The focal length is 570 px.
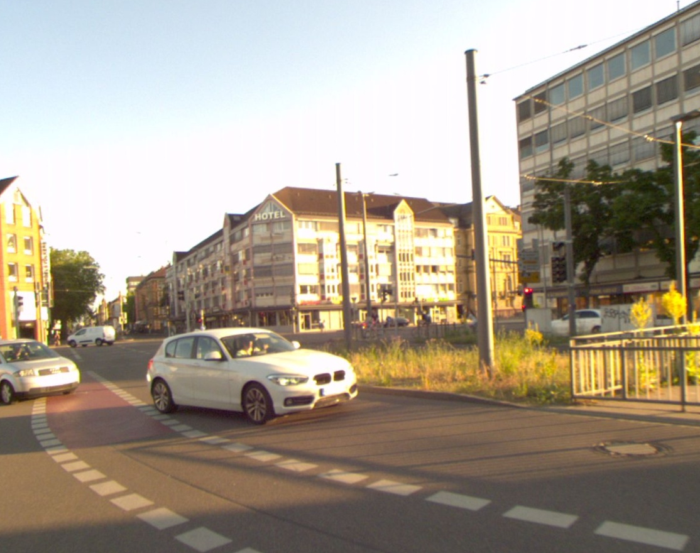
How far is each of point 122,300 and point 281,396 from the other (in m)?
73.7

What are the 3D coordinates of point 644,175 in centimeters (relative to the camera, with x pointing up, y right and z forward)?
(530, 1594, 3182)

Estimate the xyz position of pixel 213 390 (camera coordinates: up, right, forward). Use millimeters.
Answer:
(-1815, -2132, 8827)

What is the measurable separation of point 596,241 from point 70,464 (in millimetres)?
37713

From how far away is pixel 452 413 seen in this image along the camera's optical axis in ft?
26.7

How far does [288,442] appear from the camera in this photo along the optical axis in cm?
750

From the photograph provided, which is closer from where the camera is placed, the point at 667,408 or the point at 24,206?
the point at 667,408

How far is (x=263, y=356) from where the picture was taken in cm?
983

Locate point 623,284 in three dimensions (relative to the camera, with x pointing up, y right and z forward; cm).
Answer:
(-73, 1845, 3898)

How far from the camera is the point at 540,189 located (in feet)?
158

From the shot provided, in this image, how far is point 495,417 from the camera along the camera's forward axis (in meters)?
7.72

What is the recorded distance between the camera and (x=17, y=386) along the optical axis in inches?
503

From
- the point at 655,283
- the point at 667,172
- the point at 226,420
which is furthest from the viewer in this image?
the point at 655,283

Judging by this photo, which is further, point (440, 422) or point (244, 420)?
point (244, 420)

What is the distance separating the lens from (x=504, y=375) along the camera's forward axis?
10.8 m

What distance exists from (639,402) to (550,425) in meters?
1.93

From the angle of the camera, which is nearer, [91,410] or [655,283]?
[91,410]

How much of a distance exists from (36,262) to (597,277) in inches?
2399

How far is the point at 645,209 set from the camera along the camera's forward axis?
31.0 meters

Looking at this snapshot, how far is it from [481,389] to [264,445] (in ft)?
12.9

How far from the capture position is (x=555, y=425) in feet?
23.1

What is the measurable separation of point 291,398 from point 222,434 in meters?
1.37

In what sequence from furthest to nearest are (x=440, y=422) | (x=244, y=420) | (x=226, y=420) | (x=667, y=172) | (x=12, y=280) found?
(x=12, y=280)
(x=667, y=172)
(x=226, y=420)
(x=244, y=420)
(x=440, y=422)
